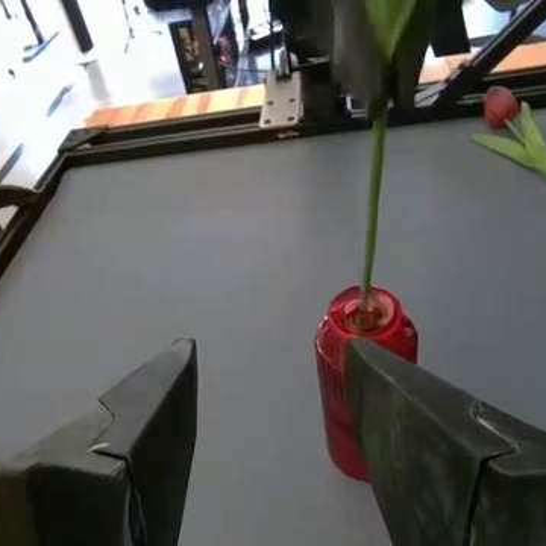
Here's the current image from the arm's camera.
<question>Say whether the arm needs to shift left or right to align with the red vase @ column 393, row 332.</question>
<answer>right</answer>
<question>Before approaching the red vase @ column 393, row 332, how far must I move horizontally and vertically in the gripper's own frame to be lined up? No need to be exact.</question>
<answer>right 7 cm / down 5 cm</answer>
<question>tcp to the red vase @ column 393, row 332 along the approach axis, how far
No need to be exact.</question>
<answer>11 cm</answer>
